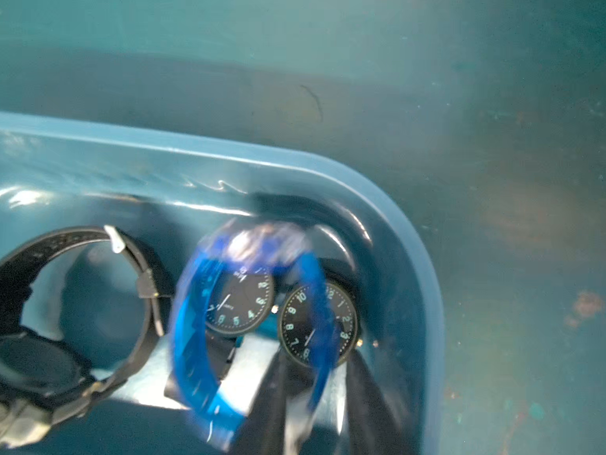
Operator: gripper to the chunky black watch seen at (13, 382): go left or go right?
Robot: Left
